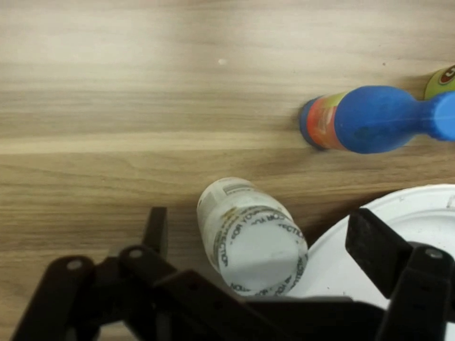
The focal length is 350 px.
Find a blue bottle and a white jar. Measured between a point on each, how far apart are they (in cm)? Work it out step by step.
Blue bottle: pixel (363, 121), depth ≈ 15.4 cm
White jar: pixel (254, 240), depth ≈ 14.6 cm
Gap across the image ≈ 7.2 cm
Depth gap = 15.4 − 14.6 = 0.8 cm
Total distance = √(gap across the image² + depth gap²) = √(7.2² + 0.8²) = 7.2 cm
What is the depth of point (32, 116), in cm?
21.7
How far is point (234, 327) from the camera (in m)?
0.076
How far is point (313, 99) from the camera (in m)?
0.219
